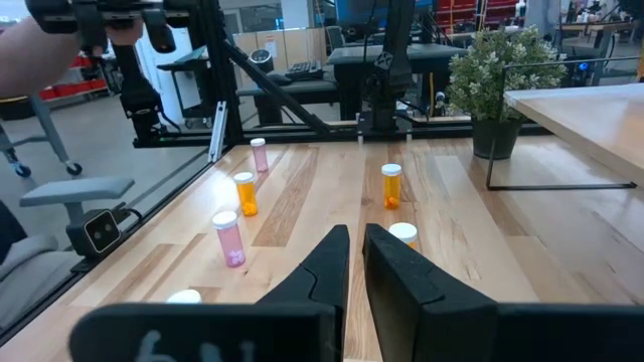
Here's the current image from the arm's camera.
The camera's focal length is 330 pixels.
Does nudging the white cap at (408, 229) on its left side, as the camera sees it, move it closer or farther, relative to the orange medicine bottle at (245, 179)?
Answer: Farther.
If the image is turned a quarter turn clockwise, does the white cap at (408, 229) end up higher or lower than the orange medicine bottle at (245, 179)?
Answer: Lower.
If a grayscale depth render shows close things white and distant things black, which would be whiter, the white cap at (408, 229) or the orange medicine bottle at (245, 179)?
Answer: The white cap.
